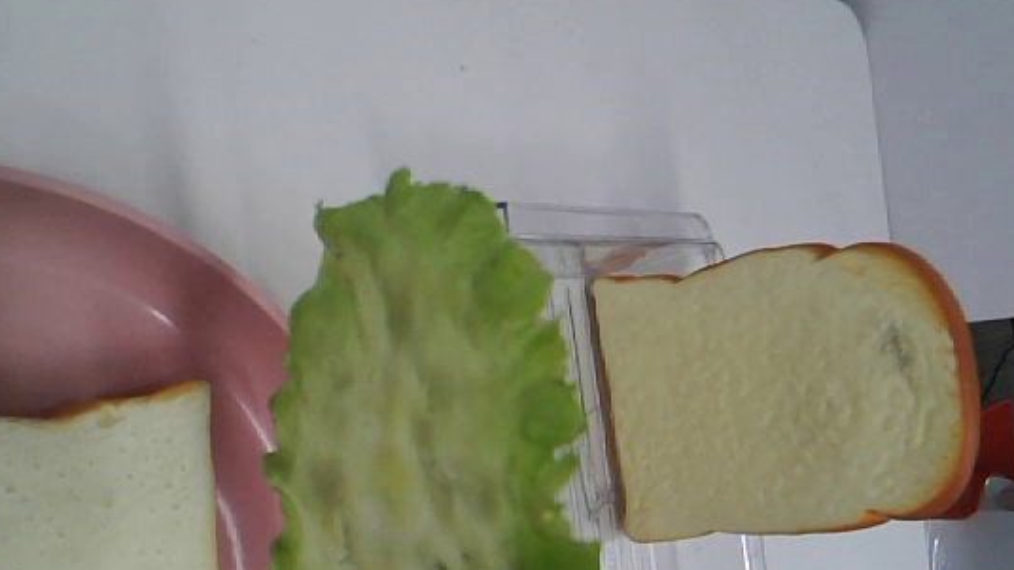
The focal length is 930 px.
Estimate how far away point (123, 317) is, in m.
0.23
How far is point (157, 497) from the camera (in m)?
0.22
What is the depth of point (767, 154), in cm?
49.0
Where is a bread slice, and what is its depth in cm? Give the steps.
Pixel: (795, 383)
Endpoints: (610, 416), (975, 366)
Span in the image = √((975 − 610)² + (416 − 366)²) = 368 px
True span ≈ 13.2 cm
Distance = focal length × true span ÷ span in the image = 930 × 13.2 ÷ 368 = 33.4 cm
